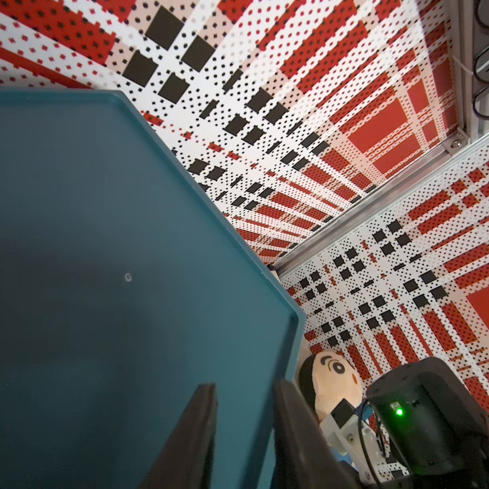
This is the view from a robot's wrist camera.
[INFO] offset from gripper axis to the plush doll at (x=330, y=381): right by 14.8 centimeters, down by 30.8 centimeters
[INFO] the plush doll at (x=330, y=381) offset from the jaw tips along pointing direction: 24.3 centimeters
